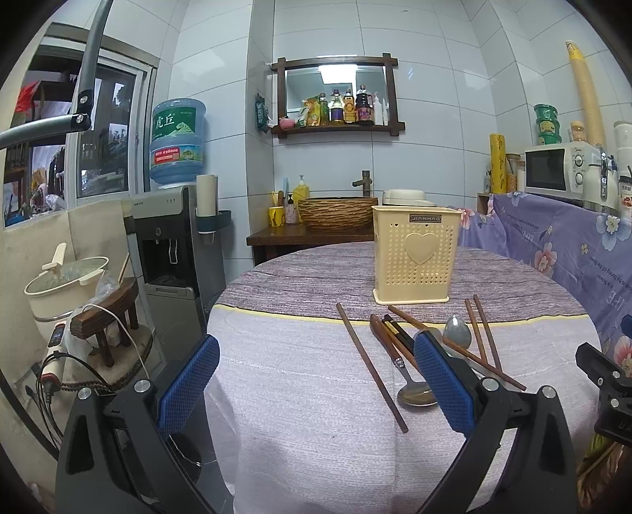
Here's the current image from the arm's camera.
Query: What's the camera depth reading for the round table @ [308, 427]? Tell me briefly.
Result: Estimated at 17.4 cm.
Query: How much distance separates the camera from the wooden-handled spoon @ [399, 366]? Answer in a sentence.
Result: The depth is 24.2 cm.
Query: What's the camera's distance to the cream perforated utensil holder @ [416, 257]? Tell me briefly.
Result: 35.5 cm from the camera.
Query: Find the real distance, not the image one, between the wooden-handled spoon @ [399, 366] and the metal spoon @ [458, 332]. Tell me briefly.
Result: ~9.5 cm
